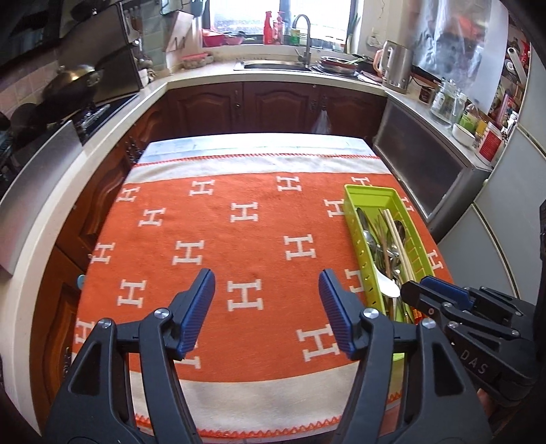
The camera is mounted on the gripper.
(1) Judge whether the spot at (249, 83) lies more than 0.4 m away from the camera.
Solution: yes
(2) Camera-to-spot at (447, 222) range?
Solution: The spot at (447, 222) sits 0.613 m from the camera.
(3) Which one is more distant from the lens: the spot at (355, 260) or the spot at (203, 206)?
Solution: Of the spot at (355, 260) and the spot at (203, 206), the one sitting further away is the spot at (203, 206).
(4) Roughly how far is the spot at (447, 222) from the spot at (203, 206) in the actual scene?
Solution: Between the spot at (447, 222) and the spot at (203, 206), the distance is 0.878 m.
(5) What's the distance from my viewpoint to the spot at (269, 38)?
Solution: The z-distance from the camera to the spot at (269, 38) is 1.038 m.
